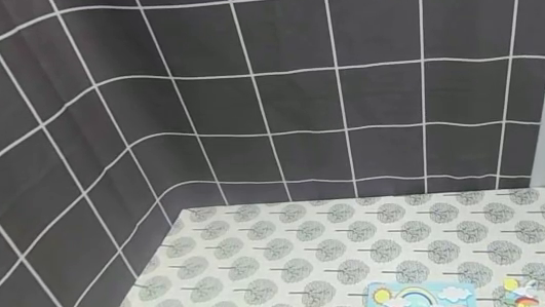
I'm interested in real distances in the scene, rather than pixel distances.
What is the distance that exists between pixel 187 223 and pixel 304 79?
375 mm

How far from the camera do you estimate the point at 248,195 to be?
3.005 feet

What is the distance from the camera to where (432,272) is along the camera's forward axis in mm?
692

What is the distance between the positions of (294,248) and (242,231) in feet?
0.356

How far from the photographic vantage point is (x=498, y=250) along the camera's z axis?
27.12 inches

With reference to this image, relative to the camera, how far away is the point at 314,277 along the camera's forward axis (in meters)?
0.744

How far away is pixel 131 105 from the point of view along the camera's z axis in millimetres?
782

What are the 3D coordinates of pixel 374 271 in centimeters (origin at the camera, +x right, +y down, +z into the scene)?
(15.3, 19.5, 72.4)

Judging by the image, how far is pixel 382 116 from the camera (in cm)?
73.6

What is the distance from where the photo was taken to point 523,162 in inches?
29.21

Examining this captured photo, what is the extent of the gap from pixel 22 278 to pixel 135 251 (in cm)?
21.0

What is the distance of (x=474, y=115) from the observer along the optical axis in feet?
2.313

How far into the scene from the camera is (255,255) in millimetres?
807

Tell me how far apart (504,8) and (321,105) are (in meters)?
0.308

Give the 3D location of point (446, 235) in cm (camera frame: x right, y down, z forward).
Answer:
(27.4, 14.5, 74.1)

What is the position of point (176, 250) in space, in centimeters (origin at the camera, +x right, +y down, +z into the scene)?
(-15.4, 17.6, 86.3)
